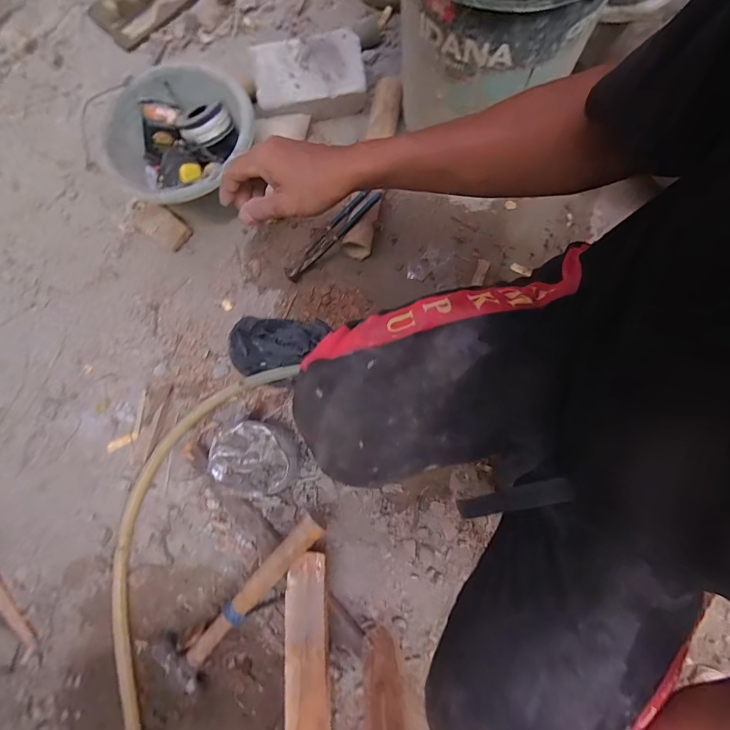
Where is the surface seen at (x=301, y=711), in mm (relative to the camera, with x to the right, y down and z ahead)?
(-87, 473, 537)

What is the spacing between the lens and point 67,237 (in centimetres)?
77.3

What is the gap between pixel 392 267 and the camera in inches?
28.61

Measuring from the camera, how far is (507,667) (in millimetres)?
285

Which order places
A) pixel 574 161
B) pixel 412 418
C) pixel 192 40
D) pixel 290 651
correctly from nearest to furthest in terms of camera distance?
pixel 412 418
pixel 574 161
pixel 290 651
pixel 192 40

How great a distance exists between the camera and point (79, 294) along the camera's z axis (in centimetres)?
74.5

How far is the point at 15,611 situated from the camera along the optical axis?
0.625 m

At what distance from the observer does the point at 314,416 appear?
0.991ft

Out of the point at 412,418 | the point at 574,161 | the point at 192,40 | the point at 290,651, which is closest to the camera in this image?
the point at 412,418

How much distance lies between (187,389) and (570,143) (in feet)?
2.128

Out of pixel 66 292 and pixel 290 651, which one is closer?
pixel 290 651

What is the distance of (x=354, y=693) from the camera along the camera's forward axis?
586 millimetres

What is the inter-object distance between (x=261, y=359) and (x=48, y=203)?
1.849 ft

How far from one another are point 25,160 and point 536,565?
1133 millimetres

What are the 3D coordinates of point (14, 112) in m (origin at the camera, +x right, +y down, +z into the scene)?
(-0.734, -0.529, 0.823)

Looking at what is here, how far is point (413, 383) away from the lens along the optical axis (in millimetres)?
289

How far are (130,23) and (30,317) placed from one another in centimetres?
66.6

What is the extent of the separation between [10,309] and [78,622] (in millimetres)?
569

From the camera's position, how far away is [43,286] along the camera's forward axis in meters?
0.752

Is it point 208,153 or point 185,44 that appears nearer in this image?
point 208,153

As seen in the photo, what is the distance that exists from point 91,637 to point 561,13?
3.510 ft

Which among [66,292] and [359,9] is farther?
[359,9]

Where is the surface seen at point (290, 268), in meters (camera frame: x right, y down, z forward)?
(-0.136, -0.176, 0.722)
